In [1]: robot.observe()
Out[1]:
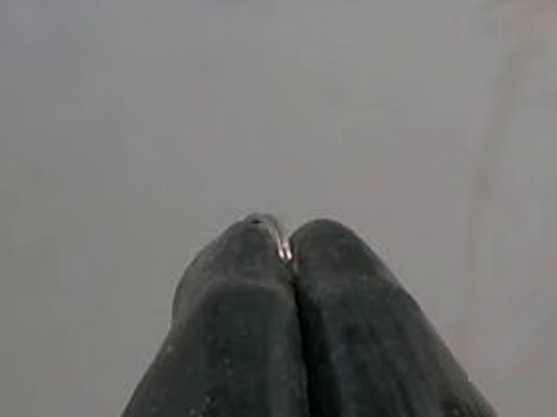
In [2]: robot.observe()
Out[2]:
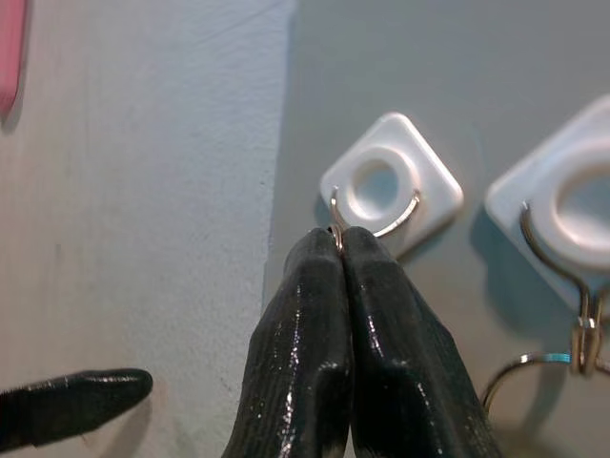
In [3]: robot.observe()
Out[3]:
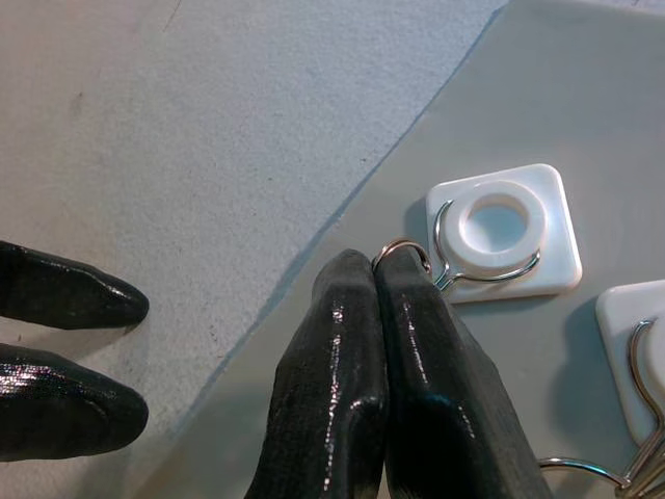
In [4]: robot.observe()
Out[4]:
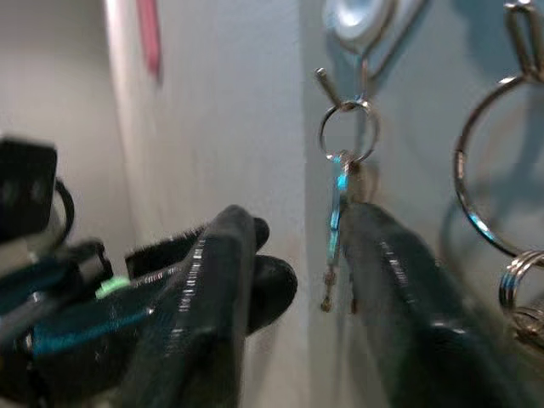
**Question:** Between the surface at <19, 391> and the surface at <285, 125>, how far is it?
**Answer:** About 0.163 m apart.

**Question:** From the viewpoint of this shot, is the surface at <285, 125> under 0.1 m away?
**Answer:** nope

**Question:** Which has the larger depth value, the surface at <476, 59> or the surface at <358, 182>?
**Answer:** The surface at <358, 182> is the farther one.

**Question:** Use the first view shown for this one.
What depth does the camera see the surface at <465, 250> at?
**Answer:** About 0.689 m from the camera.

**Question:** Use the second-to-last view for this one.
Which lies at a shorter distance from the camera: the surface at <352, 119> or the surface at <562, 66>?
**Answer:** The surface at <562, 66>.

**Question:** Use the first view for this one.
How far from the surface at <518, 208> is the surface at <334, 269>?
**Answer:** Estimated: 0.619 m.

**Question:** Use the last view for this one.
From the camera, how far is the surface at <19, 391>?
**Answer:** Depth: 0.096 m.

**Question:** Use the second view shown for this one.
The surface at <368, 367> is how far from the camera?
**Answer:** Somewhere near 0.060 m.

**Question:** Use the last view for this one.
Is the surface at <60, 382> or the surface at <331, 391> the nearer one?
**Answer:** The closer one is the surface at <60, 382>.

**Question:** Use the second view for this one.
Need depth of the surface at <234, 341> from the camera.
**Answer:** It's 0.186 m away.

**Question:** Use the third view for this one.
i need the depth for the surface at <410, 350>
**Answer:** About 0.062 m.

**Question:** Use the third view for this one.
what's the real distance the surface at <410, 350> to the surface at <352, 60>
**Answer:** It's about 0.174 m.

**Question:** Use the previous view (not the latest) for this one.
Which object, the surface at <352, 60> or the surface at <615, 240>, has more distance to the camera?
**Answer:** The surface at <352, 60> is more distant.

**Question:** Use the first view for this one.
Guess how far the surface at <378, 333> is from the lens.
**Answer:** The camera is 0.071 m from the surface at <378, 333>.

